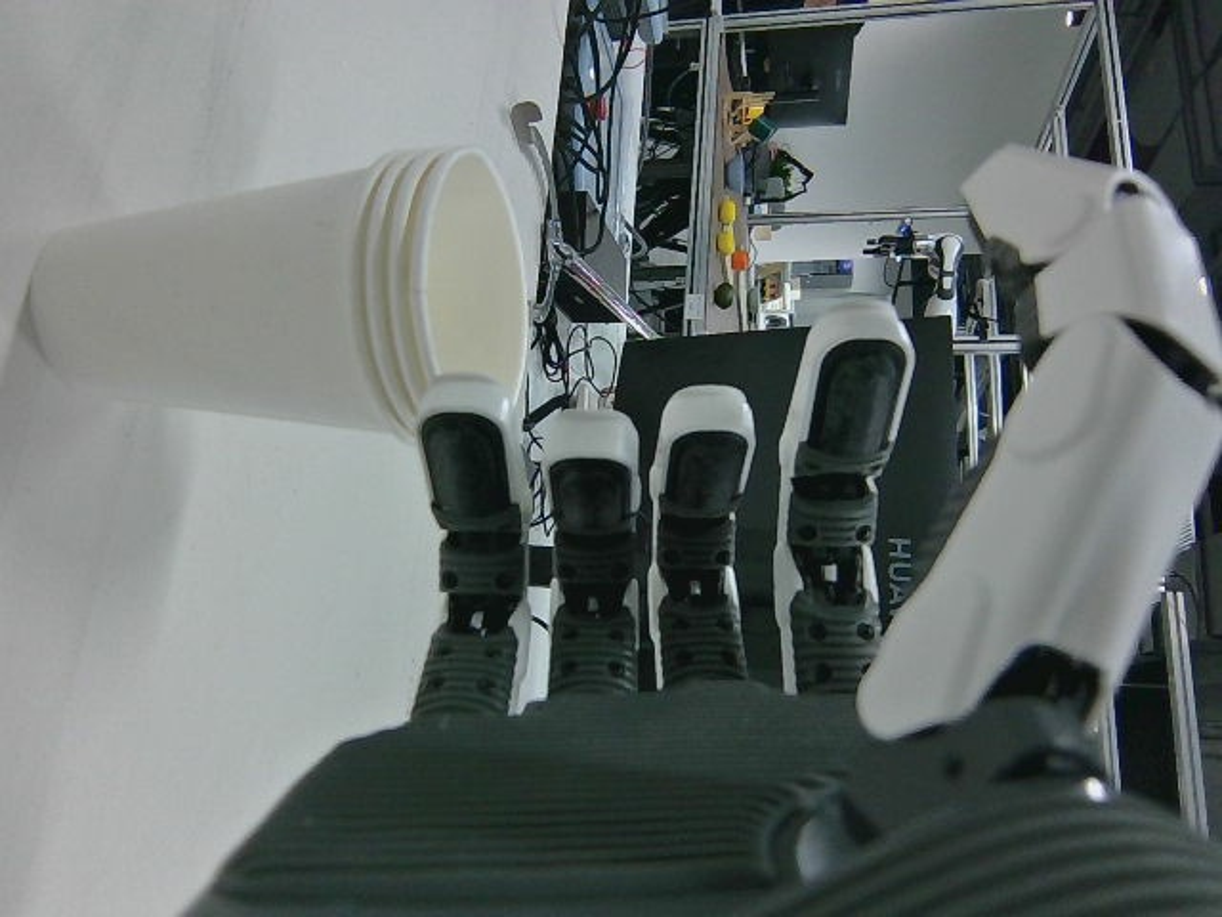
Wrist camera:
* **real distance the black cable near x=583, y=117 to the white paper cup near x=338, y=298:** 0.81 m
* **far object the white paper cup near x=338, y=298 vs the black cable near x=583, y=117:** the black cable
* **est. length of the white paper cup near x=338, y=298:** 0.14 m
